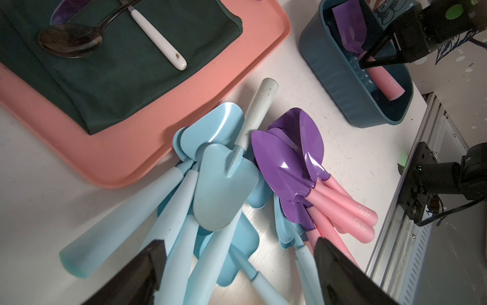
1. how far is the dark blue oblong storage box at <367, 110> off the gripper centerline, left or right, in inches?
Right: 8.6 inches.
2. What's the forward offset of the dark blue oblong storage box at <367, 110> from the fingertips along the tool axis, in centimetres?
22.7 centimetres.
